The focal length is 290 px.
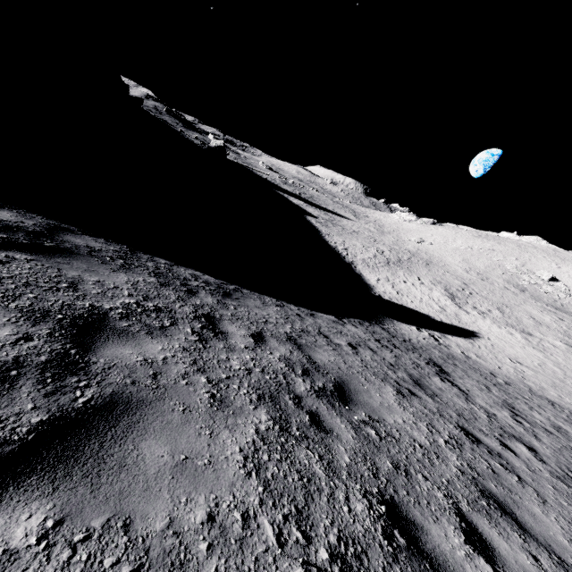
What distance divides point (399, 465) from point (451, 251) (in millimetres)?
62337

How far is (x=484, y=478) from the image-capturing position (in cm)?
436

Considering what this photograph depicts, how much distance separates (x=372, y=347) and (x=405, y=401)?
4.18 meters

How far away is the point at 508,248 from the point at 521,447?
6673 centimetres

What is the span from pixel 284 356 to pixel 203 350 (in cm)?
181

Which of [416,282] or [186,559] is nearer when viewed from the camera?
[186,559]

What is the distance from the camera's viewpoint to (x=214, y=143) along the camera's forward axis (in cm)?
7512

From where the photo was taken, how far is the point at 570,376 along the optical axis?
1870 centimetres

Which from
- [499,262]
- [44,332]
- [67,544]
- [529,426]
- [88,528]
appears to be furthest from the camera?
[499,262]

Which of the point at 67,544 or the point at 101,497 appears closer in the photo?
the point at 67,544

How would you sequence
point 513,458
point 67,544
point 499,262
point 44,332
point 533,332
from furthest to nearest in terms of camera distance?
point 499,262 → point 533,332 → point 513,458 → point 44,332 → point 67,544

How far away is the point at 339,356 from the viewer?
7270 millimetres

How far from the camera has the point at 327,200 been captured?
7925 cm

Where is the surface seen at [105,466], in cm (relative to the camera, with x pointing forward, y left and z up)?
(200, 126, -127)

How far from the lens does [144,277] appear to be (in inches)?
237

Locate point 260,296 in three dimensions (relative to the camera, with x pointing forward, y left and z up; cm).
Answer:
(984, 88, -35)

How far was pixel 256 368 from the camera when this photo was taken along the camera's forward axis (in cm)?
448

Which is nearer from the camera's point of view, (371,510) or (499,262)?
(371,510)

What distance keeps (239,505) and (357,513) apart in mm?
1212

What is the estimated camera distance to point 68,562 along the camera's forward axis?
1465 millimetres

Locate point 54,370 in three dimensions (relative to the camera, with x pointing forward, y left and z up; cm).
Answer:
(258, 210, -76)

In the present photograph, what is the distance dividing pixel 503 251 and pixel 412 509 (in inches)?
2714

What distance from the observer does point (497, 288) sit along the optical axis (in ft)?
132
